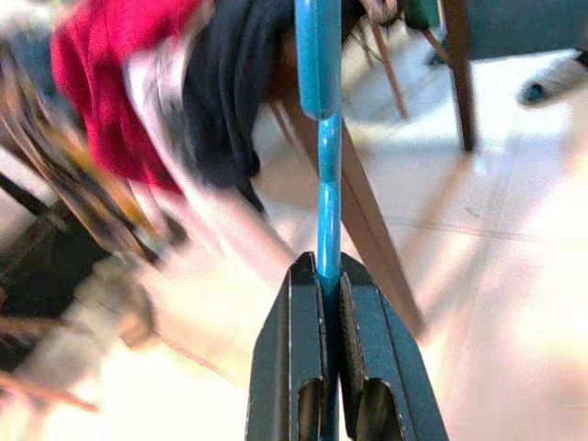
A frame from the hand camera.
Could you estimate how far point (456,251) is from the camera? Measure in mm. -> About 860 mm.
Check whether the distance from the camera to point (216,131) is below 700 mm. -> Yep.
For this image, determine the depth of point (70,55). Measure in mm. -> About 367 mm.
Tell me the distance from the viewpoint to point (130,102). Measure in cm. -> About 37.0 cm.
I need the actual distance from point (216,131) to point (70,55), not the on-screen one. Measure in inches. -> About 6.9 in.
